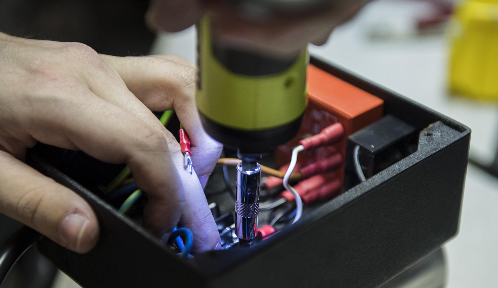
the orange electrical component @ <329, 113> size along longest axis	6 cm
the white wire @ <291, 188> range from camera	37 cm
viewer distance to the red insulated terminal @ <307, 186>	39 cm
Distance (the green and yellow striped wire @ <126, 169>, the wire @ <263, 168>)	7 cm
